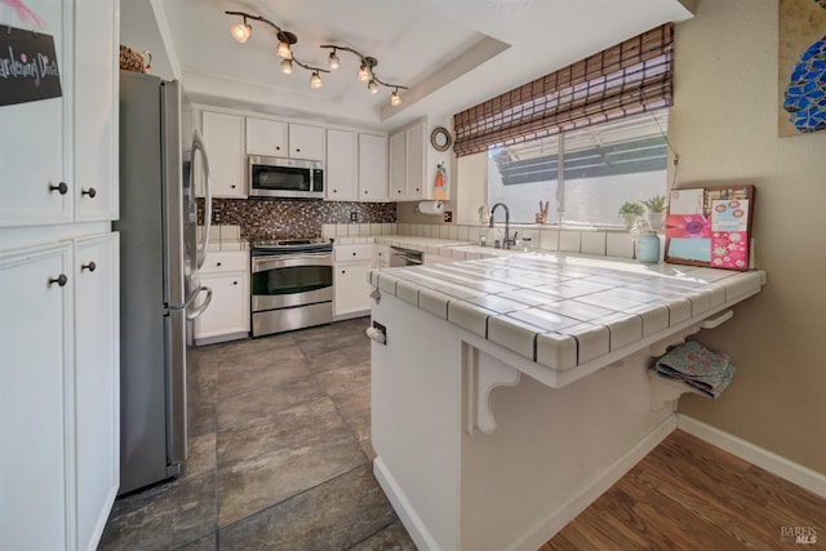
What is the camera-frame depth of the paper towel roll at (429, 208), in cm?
376.2
